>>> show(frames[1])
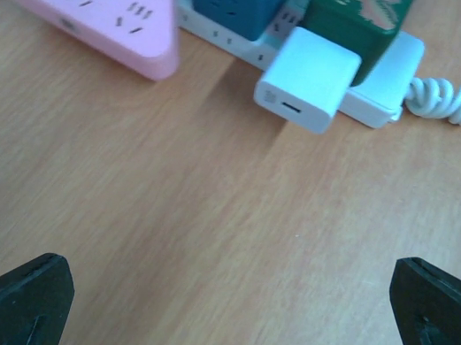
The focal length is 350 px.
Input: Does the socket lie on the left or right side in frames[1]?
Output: left
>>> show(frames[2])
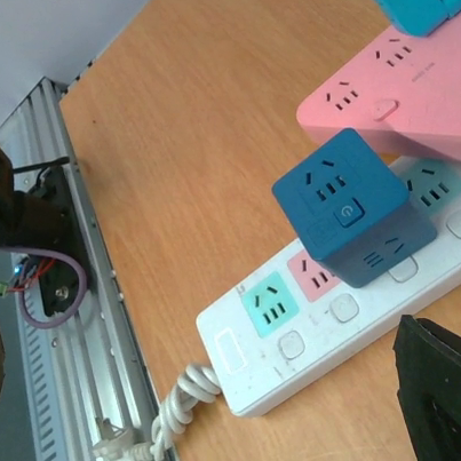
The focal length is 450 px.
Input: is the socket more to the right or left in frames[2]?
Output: right
